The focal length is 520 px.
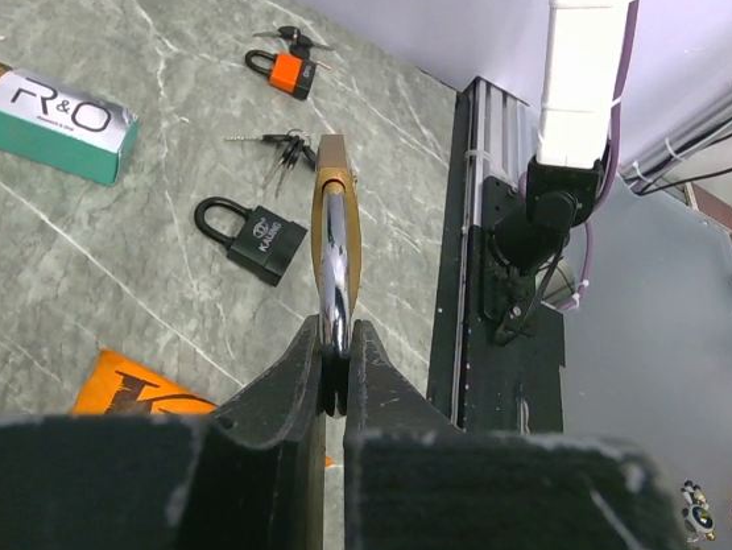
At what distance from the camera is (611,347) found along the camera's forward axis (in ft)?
1.947

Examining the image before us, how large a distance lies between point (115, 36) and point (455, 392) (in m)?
0.454

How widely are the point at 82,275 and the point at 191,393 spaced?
0.395ft

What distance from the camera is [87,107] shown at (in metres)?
0.376

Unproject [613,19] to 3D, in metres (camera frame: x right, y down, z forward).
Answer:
(0.181, -0.186, 0.370)

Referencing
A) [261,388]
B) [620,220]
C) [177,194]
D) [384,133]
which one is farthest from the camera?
[620,220]

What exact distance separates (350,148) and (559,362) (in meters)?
0.315

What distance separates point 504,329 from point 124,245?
0.353 meters

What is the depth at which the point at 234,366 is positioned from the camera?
38.5 centimetres

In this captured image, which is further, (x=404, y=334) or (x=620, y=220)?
(x=620, y=220)

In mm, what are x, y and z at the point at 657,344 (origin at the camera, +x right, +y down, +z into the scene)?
(363, 87, 638)

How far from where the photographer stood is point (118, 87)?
0.447m

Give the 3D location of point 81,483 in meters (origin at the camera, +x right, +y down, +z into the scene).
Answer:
(-0.018, 0.013, 0.032)

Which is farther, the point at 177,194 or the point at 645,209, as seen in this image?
the point at 645,209

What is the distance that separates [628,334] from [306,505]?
64.2 centimetres

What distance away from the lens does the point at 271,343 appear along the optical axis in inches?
15.97

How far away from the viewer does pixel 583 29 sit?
0.382 meters

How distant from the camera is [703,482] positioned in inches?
22.20

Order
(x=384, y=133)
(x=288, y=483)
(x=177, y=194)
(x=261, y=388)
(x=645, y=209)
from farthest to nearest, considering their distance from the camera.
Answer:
(x=645, y=209)
(x=384, y=133)
(x=177, y=194)
(x=261, y=388)
(x=288, y=483)

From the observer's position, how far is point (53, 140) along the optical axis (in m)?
0.365

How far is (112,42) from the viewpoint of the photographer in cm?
46.6

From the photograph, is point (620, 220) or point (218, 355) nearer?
point (218, 355)

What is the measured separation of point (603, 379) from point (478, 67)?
445 mm
